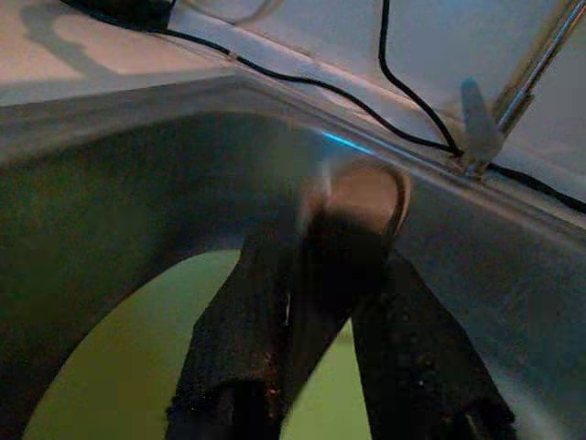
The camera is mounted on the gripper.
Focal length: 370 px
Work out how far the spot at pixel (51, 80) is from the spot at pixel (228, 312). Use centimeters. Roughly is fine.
26 centimeters
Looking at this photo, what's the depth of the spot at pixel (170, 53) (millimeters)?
390 millimeters
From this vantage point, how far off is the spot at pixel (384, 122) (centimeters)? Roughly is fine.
40 centimeters
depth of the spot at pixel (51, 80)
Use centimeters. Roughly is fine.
25 centimeters
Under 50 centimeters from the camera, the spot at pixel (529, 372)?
yes
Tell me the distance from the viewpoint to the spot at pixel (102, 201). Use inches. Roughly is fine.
9 inches
